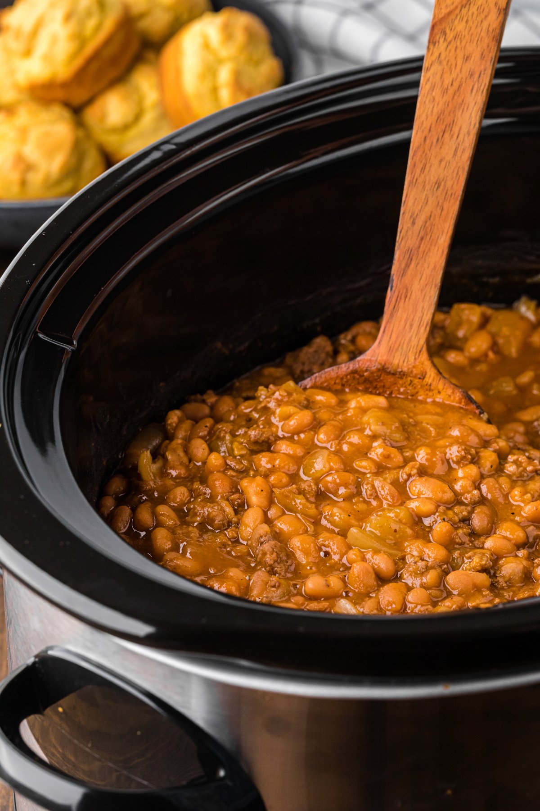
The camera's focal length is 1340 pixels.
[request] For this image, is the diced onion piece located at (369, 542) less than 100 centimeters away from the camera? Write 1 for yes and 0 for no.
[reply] 1
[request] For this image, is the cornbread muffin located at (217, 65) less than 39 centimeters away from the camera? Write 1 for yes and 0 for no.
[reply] 0
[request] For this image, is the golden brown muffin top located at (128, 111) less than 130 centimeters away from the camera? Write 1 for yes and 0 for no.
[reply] 1
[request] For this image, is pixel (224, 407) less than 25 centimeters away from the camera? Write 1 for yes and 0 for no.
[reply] 0
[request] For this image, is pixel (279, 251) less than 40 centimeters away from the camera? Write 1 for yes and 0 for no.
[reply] 0
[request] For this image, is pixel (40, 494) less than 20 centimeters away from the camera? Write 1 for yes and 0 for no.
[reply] 0
